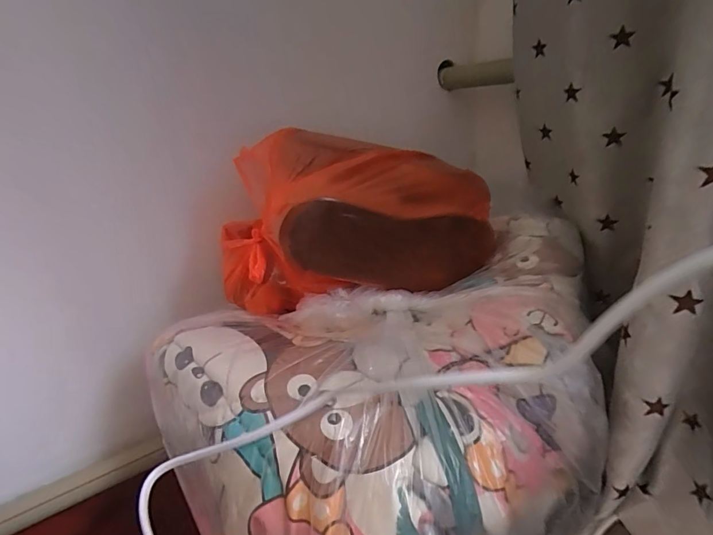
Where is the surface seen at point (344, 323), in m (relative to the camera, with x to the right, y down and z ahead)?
(-0.011, 0.051, 0.380)

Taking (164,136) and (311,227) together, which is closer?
(311,227)

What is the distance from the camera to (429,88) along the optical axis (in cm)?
62.5

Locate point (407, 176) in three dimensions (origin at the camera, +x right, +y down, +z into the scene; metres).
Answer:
(0.051, -0.091, 0.414)

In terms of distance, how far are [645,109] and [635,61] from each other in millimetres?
46

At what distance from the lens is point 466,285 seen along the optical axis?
417 mm

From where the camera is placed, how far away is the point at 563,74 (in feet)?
1.462

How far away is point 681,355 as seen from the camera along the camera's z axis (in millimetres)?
307

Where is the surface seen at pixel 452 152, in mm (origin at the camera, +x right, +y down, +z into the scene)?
(166, -197, 713)

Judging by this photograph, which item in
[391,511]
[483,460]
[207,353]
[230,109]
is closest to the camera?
[391,511]

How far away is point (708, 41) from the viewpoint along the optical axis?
0.841 ft

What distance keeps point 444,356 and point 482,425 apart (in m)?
0.063

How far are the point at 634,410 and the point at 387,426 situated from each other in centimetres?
20.9

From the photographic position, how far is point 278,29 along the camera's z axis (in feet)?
0.889

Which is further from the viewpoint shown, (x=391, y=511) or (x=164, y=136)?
(x=164, y=136)

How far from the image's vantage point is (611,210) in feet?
1.485

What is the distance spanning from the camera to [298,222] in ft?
1.128

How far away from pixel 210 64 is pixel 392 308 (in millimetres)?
271

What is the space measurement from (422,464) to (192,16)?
33.0 centimetres

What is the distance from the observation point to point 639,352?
1.055ft

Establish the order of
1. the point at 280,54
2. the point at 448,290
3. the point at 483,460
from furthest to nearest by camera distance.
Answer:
the point at 448,290 → the point at 280,54 → the point at 483,460

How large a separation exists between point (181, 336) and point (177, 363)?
0.036 m

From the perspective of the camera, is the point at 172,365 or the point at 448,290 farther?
the point at 448,290
